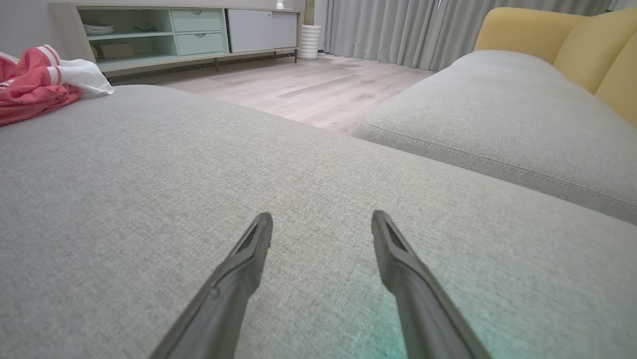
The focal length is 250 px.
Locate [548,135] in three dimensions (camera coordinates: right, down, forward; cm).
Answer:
(36.4, -7.1, 38.7)

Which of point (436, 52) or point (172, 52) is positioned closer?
point (172, 52)

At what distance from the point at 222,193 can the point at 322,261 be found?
0.279ft

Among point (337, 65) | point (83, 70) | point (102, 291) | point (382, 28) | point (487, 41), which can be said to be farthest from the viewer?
point (382, 28)

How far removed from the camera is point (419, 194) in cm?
18.1

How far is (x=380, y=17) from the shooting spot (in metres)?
3.239

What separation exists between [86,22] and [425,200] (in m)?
2.315

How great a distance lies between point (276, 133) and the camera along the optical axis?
0.269 m

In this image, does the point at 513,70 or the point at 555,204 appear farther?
the point at 513,70

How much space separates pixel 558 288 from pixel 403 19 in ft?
12.137

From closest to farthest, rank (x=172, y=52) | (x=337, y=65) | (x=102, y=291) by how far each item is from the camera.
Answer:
(x=102, y=291) → (x=172, y=52) → (x=337, y=65)

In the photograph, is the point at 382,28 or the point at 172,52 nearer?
the point at 172,52

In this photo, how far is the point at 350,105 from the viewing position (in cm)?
168.2

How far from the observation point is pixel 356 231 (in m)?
0.140

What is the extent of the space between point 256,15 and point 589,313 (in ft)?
8.916

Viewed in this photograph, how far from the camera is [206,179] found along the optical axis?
0.582 feet

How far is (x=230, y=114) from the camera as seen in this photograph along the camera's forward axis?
32.1 cm

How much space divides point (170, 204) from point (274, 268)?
0.084 m

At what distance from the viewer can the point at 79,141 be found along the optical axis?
224mm

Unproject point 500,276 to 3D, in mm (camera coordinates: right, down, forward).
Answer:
(92, 49, 120)

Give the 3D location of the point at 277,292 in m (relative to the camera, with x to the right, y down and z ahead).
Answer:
(-0.018, 0.050, 0.106)

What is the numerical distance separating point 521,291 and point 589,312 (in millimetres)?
32

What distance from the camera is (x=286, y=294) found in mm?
105
